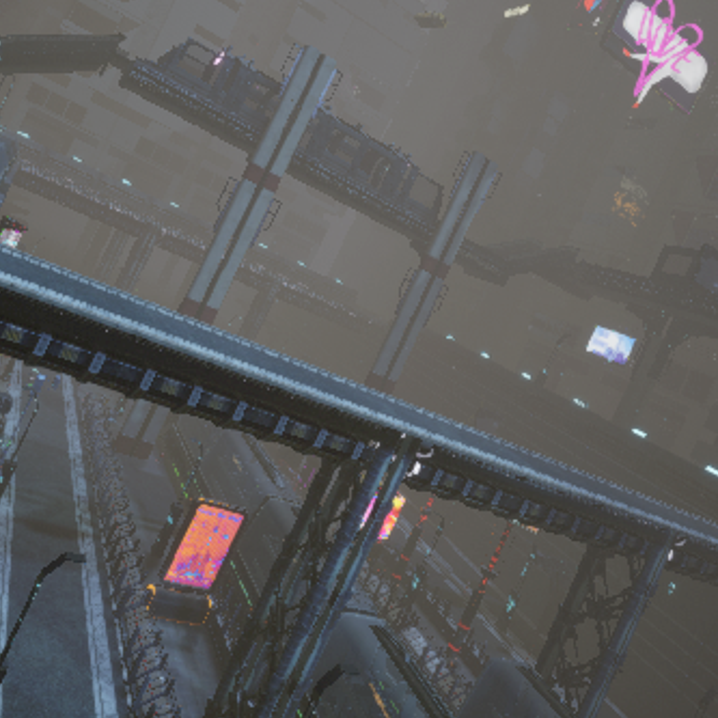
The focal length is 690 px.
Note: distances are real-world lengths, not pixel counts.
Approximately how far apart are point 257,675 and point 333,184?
95.7 ft

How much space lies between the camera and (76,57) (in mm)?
36026

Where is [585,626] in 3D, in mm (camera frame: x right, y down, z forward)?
(13982, 16006, 45887)

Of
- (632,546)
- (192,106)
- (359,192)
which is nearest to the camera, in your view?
(632,546)

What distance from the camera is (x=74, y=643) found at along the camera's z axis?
2560 cm

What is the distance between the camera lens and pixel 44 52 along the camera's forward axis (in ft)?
116

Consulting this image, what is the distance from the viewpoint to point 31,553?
95.9 feet

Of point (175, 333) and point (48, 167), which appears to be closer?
point (175, 333)

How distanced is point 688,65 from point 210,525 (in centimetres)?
6448

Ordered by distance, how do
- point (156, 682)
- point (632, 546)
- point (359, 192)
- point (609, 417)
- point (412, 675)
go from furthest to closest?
point (609, 417), point (359, 192), point (632, 546), point (156, 682), point (412, 675)

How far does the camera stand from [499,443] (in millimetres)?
27984

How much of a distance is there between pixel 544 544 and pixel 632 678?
31.8 ft

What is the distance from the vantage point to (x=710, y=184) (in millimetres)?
65699

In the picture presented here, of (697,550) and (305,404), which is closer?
(305,404)

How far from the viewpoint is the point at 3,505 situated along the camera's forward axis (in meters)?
31.4

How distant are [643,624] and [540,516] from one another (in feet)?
72.0

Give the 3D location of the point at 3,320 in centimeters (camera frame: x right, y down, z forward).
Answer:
(-836, -102, 1618)

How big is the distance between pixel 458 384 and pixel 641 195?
99.3 ft

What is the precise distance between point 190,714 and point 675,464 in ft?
106

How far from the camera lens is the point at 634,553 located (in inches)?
1115

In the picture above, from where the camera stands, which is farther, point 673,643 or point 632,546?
point 673,643

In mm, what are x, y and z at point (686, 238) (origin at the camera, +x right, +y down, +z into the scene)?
(31875, -12152, 66270)

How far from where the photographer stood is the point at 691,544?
29180 millimetres
